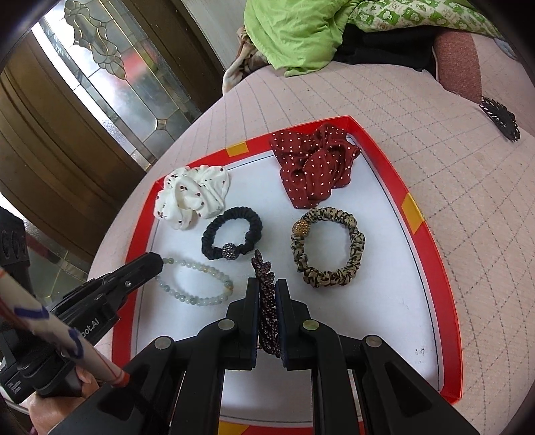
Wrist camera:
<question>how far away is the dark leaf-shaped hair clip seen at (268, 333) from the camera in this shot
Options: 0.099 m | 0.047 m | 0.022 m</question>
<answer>0.099 m</answer>
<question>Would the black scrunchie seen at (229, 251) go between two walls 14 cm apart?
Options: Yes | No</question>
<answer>Yes</answer>
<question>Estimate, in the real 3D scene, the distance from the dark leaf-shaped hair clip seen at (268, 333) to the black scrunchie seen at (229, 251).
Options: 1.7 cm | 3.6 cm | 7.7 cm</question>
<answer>7.7 cm</answer>
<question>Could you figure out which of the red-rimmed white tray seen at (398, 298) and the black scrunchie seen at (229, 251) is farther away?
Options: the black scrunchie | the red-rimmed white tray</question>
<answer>the black scrunchie</answer>
